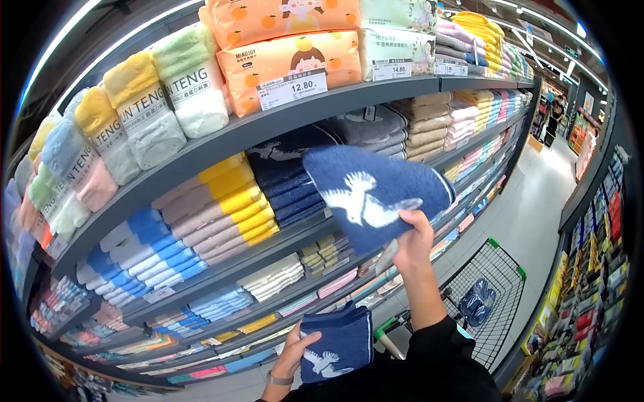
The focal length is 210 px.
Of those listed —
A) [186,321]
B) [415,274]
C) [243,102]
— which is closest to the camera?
[243,102]

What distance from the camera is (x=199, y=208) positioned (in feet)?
1.075

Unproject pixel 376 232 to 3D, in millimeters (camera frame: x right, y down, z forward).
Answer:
(76, 32, 270)

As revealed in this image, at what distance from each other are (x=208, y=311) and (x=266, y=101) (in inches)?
25.01

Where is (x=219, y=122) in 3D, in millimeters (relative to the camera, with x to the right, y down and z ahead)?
(-133, -114, 234)

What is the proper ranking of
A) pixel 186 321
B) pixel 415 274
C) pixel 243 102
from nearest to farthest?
pixel 243 102 → pixel 415 274 → pixel 186 321

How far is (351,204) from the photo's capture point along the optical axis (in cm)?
26.9

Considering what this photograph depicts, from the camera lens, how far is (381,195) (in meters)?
0.265

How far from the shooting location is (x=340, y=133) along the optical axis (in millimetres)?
417

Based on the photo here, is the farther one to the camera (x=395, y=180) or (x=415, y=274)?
(x=415, y=274)

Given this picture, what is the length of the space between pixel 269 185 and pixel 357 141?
8.00 inches

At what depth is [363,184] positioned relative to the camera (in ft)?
0.881

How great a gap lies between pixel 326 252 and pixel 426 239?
37.8cm

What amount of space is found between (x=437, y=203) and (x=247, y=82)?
311 millimetres

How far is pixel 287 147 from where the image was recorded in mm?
396

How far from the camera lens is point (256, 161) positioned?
38.3cm

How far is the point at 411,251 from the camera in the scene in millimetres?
288

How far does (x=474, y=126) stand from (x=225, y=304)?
1.103m

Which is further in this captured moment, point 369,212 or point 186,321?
point 186,321

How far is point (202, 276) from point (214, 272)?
0.109 ft

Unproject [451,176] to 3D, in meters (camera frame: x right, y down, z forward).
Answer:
(0.559, -0.139, 0.747)

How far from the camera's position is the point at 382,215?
26.6 cm
